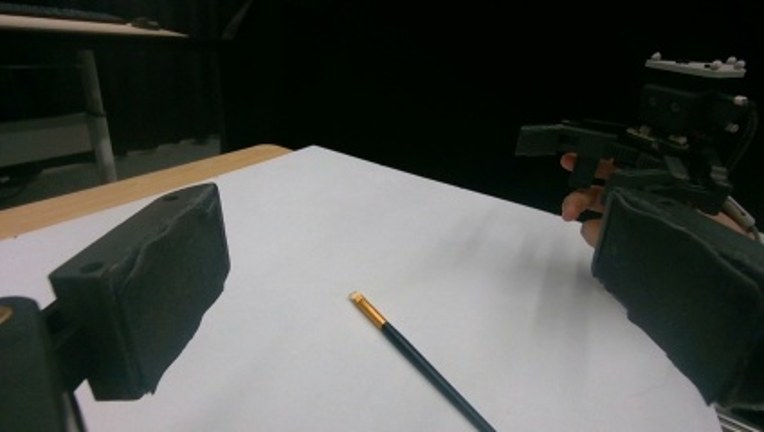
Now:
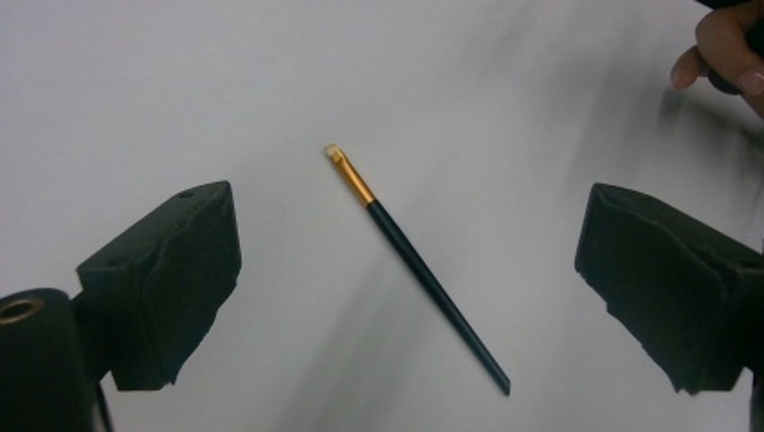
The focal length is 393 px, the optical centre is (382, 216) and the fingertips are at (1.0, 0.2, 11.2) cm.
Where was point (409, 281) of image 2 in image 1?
[417, 378]
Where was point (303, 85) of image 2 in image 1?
[333, 263]
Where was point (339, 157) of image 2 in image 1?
[360, 299]
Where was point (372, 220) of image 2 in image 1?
[385, 337]
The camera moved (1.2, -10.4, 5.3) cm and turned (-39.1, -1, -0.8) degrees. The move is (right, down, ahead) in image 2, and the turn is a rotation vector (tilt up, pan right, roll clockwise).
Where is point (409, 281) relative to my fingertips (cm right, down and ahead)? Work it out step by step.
Same point in image 1: (417, 378)
Lens distortion: small
Without the rotation = (417, 378) rotated by (39.1, 1, 0.8) degrees = (423, 99)
Parallax in y = 99 - 281 = -182 px
Pixels from centre = 99 - 216 = -117 px
Depth = (focal length * move down - pixels from centre * move ahead) / parallax = (393 * (-10.4) - (-117) * 5.3) / (-182) = (-4087.2 - (-620.1)) / (-182) = -3467.1 / (-182) = 19.1 cm
Right of the camera = (x - centre x) * depth / focal length = (409 - 382) * 19.1 / 393 = 1.3 cm
Down from the camera = (y - centre y) * depth / focal length = (281 - 216) * 19.1 / 393 = 3.2 cm
Offset = (right, down, depth) - fingertips = (1.3, 3.2, 19.1) - (1.0, 0.2, 11.2) = (0.3, 3.0, 7.9) cm
Between the fingers? no
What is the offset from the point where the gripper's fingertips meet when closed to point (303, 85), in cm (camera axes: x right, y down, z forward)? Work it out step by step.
Same point in image 1: (333, 263)
Lens distortion: small
Without the rotation = (333, 263) rotated by (39.1, 1, 0.8) degrees = (334, -33)
Parallax in y = -33 - 85 = -118 px
Pixels from centre = -33 - 216 = -249 px
Depth = (focal length * move down - pixels from centre * move ahead) / parallax = (393 * (-10.4) - (-249) * 5.3) / (-118) = (-4087.2 - (-1319.7)) / (-118) = -2767.5 / (-118) = 23.5 cm
Right of the camera = (x - centre x) * depth / focal length = (303 - 382) * 23.5 / 393 = -4.7 cm
Down from the camera = (y - centre y) * depth / focal length = (85 - 216) * 23.5 / 393 = -7.8 cm
Offset = (right, down, depth) - fingertips = (-4.7, -7.8, 23.5) - (1.0, 0.2, 11.2) = (-5.7, -8.0, 12.3) cm
Between the fingers? no
